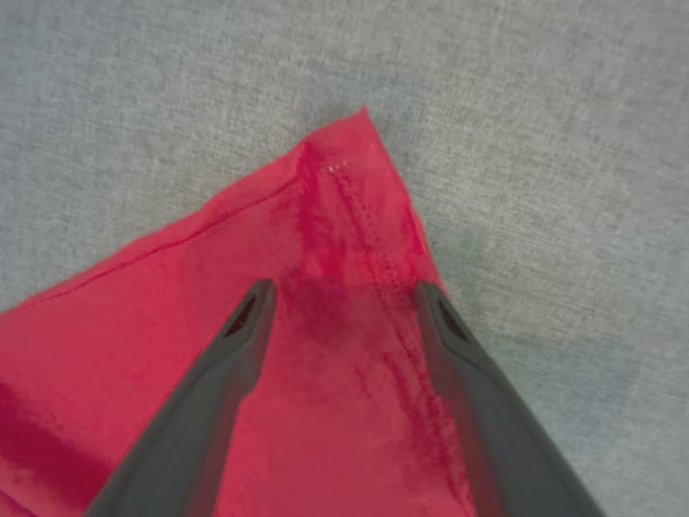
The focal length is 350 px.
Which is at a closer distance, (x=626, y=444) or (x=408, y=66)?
(x=408, y=66)

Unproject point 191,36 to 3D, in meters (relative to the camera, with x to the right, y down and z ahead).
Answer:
(-0.044, -0.063, 0.096)

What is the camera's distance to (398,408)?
120 mm

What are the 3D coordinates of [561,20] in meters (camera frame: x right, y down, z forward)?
(0.058, -0.063, 0.092)

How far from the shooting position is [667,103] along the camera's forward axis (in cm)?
9.5

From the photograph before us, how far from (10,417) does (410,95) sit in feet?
0.615

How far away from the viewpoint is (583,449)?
4.72 inches

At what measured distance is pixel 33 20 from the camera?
0.318 ft

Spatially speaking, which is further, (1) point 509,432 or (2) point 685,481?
(2) point 685,481

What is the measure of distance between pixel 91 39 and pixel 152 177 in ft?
0.142

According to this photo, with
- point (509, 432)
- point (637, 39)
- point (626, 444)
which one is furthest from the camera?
point (626, 444)

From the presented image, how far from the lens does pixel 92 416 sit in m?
0.128

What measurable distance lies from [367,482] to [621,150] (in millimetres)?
136

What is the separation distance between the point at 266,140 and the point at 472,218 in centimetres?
6.4

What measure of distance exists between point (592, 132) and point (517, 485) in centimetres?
9.2

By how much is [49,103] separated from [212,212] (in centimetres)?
6.2

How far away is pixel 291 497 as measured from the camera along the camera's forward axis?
0.133 meters

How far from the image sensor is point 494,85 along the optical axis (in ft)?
0.315

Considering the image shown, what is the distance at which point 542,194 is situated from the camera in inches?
3.99

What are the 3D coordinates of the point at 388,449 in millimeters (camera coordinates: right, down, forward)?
(16, 68, 125)

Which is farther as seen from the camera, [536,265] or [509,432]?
[536,265]

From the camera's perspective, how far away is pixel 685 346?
110 millimetres

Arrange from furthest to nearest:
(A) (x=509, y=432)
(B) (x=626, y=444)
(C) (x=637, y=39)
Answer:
(B) (x=626, y=444) → (C) (x=637, y=39) → (A) (x=509, y=432)
